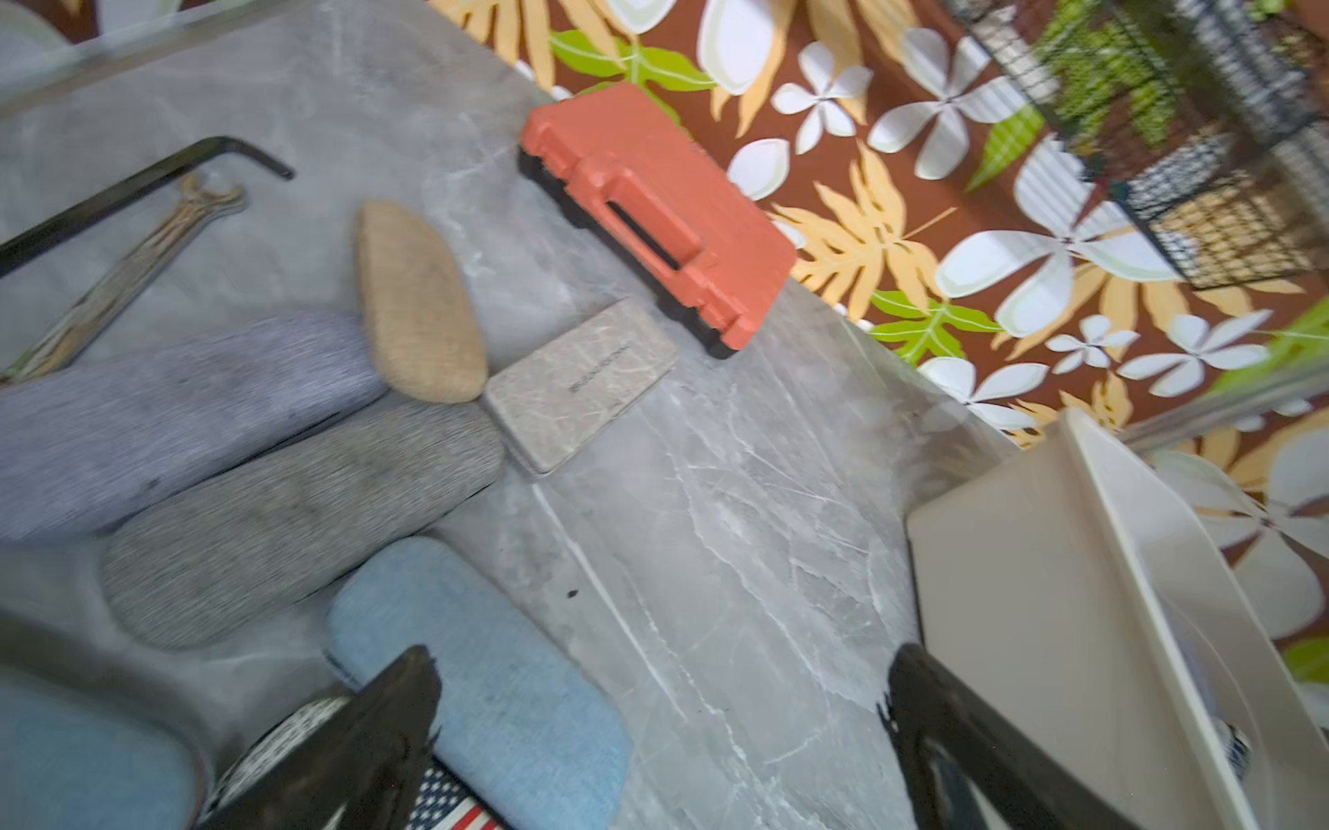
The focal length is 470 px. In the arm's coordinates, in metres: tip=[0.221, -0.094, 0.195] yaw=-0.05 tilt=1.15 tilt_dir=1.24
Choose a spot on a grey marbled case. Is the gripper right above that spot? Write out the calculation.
Grey marbled case: at (570, 387)
Going straight down, the gripper lands at: (477, 717)
Error right in the image: about 0.024 m
Error up in the image: about 0.178 m
Image right, in the arm's axes = (cos(yaw), sin(yaw)) = (cos(-0.05), sin(-0.05)) = (0.999, -0.050)
Image up, in the arm's axes = (-sin(yaw), cos(yaw)) = (0.050, 0.999)
Move = error right * image right + error up * image up = 0.024 * (0.999, -0.050) + 0.178 * (0.050, 0.999) = (0.033, 0.177) m
New position = tip + move = (0.221, -0.094) + (0.033, 0.177) = (0.254, 0.083) m
Distance to move = sqrt(0.033^2 + 0.177^2) = 0.180 m
Lined up (within 0.02 m)? 0.180 >= 0.02, so no
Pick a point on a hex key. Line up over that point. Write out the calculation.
Hex key: at (122, 194)
Going straight down, the gripper lands at: (477, 717)
Error right in the image: about -0.228 m
Error up in the image: about 0.223 m
Image right, in the arm's axes = (cos(yaw), sin(yaw)) = (cos(-0.05), sin(-0.05)) = (0.999, -0.050)
Image up, in the arm's axes = (-sin(yaw), cos(yaw)) = (0.050, 0.999)
Move = error right * image right + error up * image up = -0.228 * (0.999, -0.050) + 0.223 * (0.050, 0.999) = (-0.217, 0.234) m
New position = tip + move = (0.221, -0.094) + (-0.217, 0.234) = (0.004, 0.140) m
Distance to move = sqrt((-0.217)^2 + 0.234^2) = 0.319 m
Lined up to begin with (within 0.02 m)? 0.319 >= 0.02, so no
